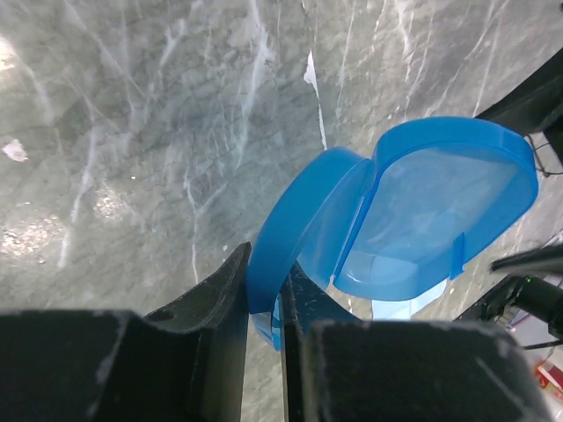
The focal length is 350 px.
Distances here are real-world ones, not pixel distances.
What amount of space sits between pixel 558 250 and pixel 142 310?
0.250 m

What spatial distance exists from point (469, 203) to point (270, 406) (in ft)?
0.982

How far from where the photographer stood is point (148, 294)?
0.769ft

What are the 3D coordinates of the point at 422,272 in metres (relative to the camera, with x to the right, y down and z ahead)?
(0.082, 0.034, 0.199)

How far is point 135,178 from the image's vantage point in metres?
0.201

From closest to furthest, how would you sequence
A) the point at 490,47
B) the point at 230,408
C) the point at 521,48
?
1. the point at 230,408
2. the point at 490,47
3. the point at 521,48

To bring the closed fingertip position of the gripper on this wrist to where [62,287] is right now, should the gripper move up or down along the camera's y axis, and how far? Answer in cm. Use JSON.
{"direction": "down", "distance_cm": 2.7}

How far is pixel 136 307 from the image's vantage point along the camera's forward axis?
0.233 meters

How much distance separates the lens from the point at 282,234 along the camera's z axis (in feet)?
0.346

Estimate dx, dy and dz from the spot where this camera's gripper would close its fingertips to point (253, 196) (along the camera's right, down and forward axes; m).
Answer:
(-0.013, -0.030, 0.100)

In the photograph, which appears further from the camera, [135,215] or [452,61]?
[452,61]

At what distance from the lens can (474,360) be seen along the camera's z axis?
0.031m

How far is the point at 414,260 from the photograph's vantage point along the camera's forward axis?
0.647 ft

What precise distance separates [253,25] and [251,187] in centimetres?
10.2

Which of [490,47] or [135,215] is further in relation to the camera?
[490,47]

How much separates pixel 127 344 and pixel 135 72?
0.180 meters

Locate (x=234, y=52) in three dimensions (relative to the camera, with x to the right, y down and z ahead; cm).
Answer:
(-2.7, -9.5, 20.3)

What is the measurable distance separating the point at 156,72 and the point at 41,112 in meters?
0.059

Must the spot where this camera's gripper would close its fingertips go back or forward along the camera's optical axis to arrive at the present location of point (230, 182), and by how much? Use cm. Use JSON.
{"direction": "forward", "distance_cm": 8.5}

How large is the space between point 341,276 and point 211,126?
120mm

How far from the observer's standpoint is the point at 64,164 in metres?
0.179

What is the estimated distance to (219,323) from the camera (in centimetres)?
7.0

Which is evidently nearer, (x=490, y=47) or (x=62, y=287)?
(x=62, y=287)

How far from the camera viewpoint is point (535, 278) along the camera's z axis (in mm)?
579

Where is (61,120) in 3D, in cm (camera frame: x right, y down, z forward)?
(-11.0, -4.7, 17.1)

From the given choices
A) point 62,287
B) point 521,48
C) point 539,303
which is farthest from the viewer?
point 539,303

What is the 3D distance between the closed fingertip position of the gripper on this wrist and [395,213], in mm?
69
